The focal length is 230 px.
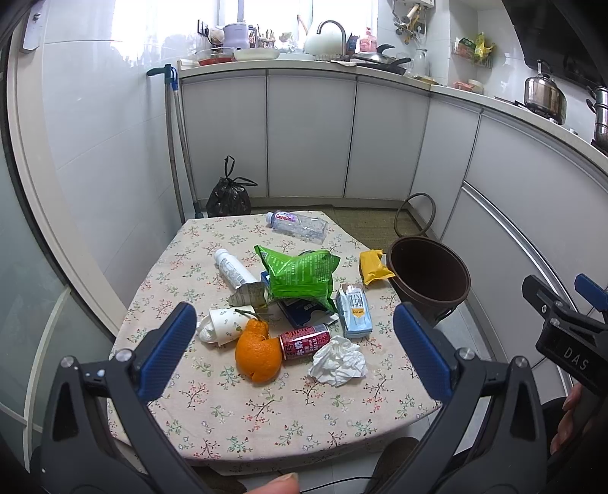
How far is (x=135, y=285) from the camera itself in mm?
606

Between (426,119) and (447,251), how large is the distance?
770mm

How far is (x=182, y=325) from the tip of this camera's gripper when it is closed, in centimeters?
6.3

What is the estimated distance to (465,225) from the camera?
29.84 inches

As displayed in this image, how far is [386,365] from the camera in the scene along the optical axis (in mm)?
363

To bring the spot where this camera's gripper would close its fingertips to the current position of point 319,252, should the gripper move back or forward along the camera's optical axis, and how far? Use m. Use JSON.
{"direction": "forward", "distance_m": 0.259}

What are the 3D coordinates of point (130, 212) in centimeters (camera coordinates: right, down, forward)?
(-49.8, -8.1, 58.7)

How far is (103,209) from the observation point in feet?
1.479

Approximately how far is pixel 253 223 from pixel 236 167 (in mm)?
511

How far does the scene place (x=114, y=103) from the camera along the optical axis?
408mm

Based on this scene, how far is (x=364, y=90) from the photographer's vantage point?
2.849ft

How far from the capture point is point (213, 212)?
1.004 m

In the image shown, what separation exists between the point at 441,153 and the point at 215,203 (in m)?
1.066

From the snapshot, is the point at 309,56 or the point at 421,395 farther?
the point at 309,56

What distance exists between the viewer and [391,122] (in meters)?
0.965

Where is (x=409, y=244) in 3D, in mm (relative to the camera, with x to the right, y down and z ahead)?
(345, 17, 637)

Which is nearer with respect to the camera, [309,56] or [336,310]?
[336,310]

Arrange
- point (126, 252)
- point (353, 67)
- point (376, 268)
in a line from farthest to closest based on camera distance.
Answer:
point (353, 67) > point (126, 252) > point (376, 268)

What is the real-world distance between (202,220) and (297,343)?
0.499 m

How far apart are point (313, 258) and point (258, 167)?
0.830 metres

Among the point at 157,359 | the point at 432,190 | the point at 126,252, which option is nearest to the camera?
the point at 157,359

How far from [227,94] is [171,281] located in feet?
2.677

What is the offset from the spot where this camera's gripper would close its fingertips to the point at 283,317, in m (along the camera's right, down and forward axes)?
(-0.021, 0.123, 0.320)

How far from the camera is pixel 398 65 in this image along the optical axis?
2.822 ft

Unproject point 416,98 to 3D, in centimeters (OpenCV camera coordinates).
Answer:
(60.0, -68.9, 87.4)

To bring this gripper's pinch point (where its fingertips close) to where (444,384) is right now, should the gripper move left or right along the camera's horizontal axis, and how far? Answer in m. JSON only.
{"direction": "right", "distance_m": 0.054}
